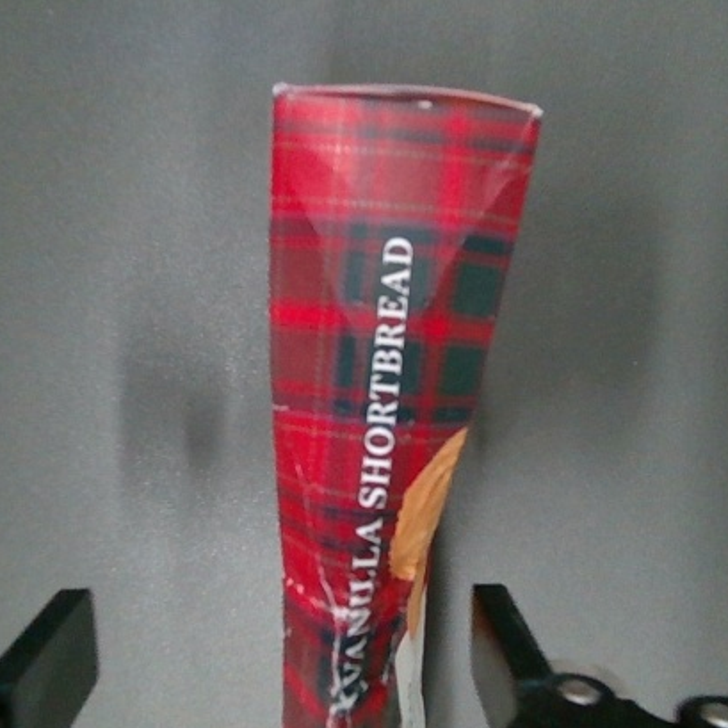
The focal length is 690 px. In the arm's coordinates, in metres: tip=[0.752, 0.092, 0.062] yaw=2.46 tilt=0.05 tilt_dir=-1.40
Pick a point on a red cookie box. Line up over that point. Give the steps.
Red cookie box: pixel (376, 456)
Spot straight below the gripper: (295, 521)
Gap right in the picture ≈ 0.021 m
Gap up in the picture ≈ 0.048 m
Picture right, in the arm's axes = (cos(yaw), sin(yaw)) = (cos(2.46), sin(2.46)) = (-0.777, 0.630)
Picture up, in the arm's axes = (-sin(yaw), cos(yaw)) = (-0.630, -0.777)
Move = gap right × picture right + gap up × picture up = 0.021 × (-0.777, 0.630) + 0.048 × (-0.630, -0.777) = (-0.047, -0.024) m
Goal = tip + move = (0.752, 0.092) + (-0.047, -0.024) = (0.705, 0.068) m
Distance to move = √((-0.047)² + (-0.024)²) = 0.053 m
Lined up before the move (within 0.02 m)? 0.053 ≥ 0.02, so no
